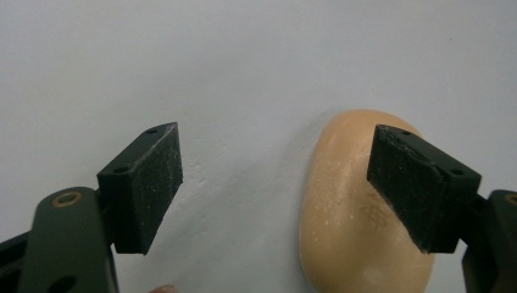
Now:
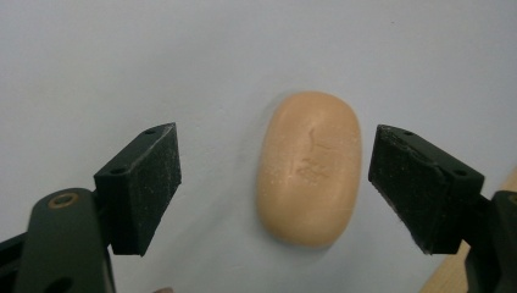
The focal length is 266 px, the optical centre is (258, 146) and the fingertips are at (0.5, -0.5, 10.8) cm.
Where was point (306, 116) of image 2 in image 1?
[358, 137]
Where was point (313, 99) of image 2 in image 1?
[366, 117]
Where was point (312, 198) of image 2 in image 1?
[378, 246]
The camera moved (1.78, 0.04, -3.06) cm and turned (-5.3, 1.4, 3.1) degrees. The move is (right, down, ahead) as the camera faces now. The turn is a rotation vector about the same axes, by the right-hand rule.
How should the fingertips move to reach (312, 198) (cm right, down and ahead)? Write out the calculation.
Same point in image 1: (378, 246)
Lens distortion: small
Without the rotation = (378, 246) rotated by (5.3, -1.4, -3.1) degrees = (371, 212)
Disparity in x = 371 - 312 = 59 px
Pixels from centre = 371 - 258 = 113 px
Depth = (focal length * move right - pixels from centre * move ahead) / disparity = (266 * 1.78 - 113 * (-3.06)) / 59 = (473.48 - (-345.78)) / 59 = 819.26 / 59 = 13.9 cm
Right of the camera = (x - centre x) * depth / focal length = (312 - 258) * 13.9 / 266 = 2.8 cm
Down from the camera = (y - centre y) * depth / focal length = (198 - 146) * 13.9 / 266 = 2.7 cm
From the fingertips = (right, down, depth) - fingertips = (2.8, 2.7, 13.9) - (0.5, -0.5, 10.8) = (2.3, 3.2, 3.1) cm
Would the fingertips close on that exact spot? no
